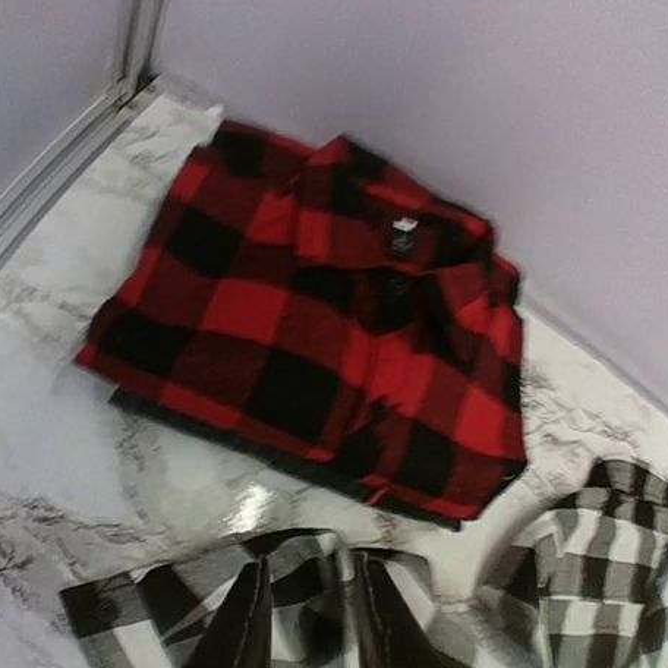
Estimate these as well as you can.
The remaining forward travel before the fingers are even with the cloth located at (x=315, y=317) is 17.6 cm.
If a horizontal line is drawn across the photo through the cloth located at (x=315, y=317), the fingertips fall below it.
